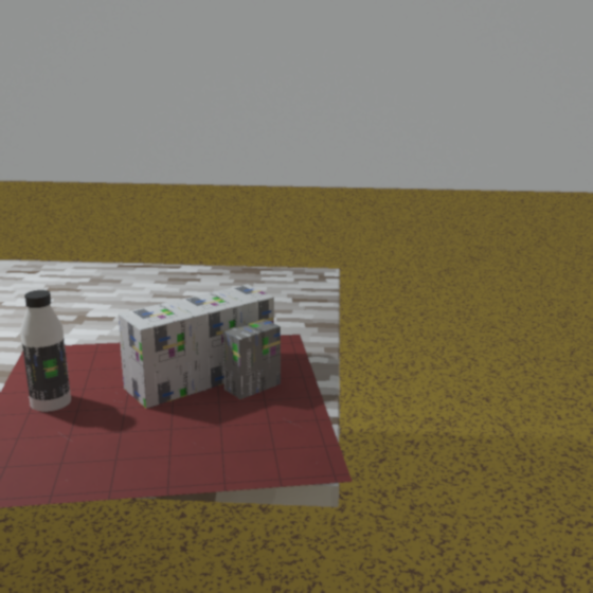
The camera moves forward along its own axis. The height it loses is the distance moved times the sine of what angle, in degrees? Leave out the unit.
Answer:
20
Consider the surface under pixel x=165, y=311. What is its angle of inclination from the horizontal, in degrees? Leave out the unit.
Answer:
0
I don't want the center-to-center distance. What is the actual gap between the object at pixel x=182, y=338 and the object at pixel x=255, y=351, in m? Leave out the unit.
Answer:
0.010
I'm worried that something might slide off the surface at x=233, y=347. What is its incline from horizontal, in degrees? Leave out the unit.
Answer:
90
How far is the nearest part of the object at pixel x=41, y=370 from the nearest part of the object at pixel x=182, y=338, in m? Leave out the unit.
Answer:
0.068
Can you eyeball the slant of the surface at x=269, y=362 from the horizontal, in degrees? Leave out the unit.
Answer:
90
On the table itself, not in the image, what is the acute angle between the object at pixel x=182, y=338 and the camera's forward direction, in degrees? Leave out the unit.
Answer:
53
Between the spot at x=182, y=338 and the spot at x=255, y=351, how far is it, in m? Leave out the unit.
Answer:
0.094
